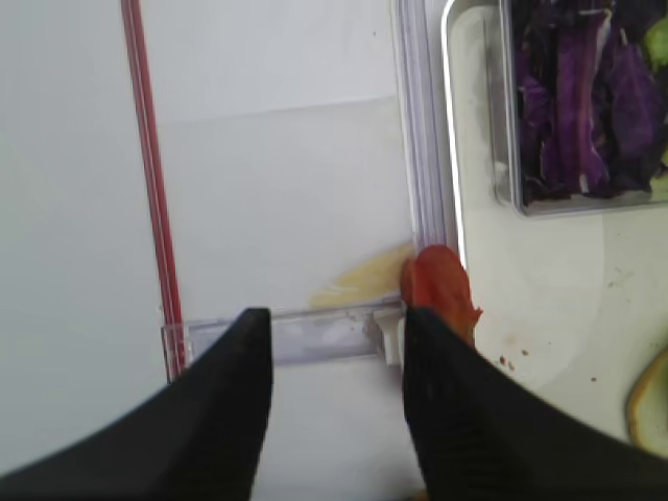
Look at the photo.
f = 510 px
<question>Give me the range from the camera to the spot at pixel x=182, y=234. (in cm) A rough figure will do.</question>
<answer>33</answer>
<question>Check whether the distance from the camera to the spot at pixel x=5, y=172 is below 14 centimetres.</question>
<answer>no</answer>
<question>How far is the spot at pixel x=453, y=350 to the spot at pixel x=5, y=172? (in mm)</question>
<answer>324</answer>
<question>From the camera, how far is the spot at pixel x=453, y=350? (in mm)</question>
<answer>94</answer>
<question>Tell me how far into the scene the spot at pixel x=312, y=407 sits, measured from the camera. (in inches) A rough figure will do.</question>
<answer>13</answer>
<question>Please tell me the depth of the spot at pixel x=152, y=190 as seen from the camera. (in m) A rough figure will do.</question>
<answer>0.32</answer>
